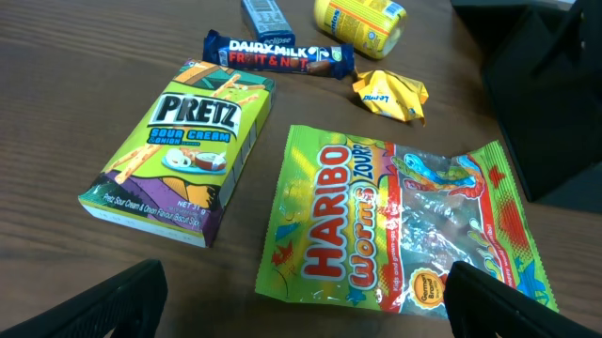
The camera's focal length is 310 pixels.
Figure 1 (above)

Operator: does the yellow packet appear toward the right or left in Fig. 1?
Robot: Right
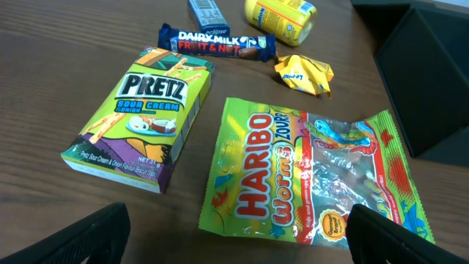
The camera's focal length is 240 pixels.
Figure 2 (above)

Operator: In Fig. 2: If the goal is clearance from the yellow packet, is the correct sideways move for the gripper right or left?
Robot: Left
